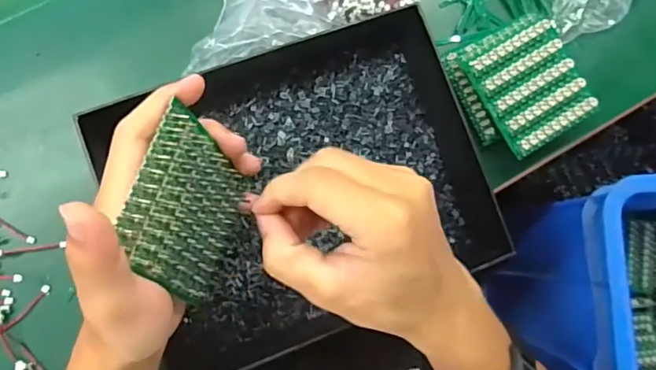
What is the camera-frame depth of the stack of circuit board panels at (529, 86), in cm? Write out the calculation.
Opposite edges: (489, 33), (550, 141)
Actual size across the line of sight: about 10.0 cm
Apparent size = sqrt((550 - 489)^2 + (141 - 33)^2) = 124 px
Focal length: about 520 px
Depth = focal length * actual size / apparent size = 520 * 10.0 / 124 = 41.9 cm
